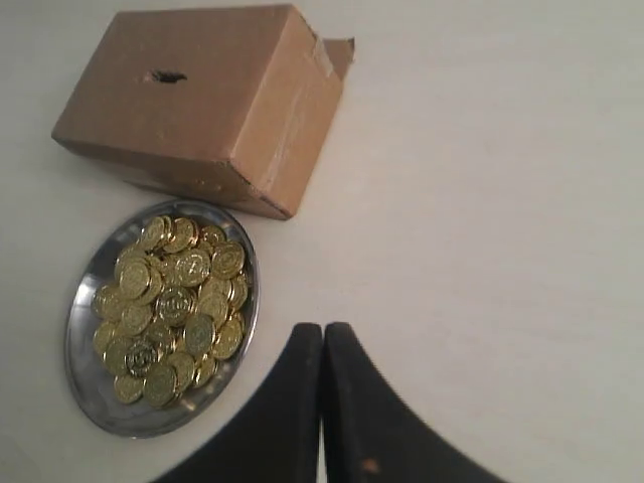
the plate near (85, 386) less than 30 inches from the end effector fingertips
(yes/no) yes
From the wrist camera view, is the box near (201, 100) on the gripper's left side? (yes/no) yes
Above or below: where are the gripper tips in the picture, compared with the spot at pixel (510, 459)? above
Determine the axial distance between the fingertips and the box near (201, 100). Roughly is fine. about 28 centimeters
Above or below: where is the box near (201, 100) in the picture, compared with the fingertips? above
